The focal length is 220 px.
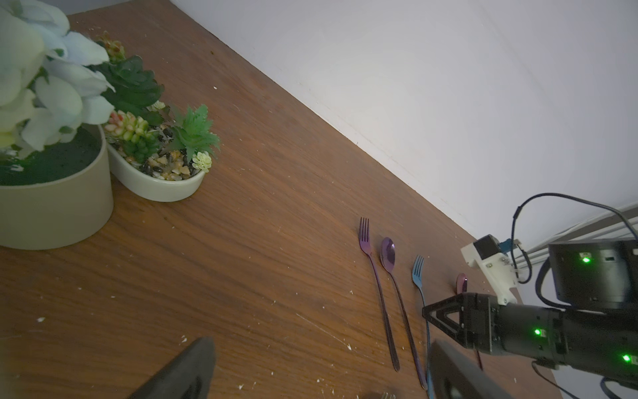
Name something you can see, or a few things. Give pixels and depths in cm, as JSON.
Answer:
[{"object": "lone purple spoon", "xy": [461, 281], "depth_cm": 50.3}]

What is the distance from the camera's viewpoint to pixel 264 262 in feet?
0.95

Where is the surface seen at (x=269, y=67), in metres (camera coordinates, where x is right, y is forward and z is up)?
(-0.113, 0.509, 0.310)

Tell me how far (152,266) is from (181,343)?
74 millimetres

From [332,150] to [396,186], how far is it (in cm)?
23.3

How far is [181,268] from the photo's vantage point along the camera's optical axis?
23.2cm

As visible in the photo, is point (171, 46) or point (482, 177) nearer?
point (171, 46)

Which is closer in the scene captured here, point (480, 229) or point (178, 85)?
point (178, 85)

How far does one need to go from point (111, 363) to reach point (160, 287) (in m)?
0.06

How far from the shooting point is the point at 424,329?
0.40m

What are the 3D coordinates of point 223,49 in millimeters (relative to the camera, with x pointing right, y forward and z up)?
(-210, 492, 337)

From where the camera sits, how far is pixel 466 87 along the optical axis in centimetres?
48.3

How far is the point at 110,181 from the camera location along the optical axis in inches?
7.50

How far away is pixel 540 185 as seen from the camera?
0.62 meters

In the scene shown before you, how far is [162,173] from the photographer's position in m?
0.22

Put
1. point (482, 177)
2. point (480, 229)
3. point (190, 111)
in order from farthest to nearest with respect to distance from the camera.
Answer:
point (480, 229) → point (482, 177) → point (190, 111)

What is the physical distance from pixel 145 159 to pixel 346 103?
0.45 m

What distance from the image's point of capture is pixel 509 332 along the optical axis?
268mm
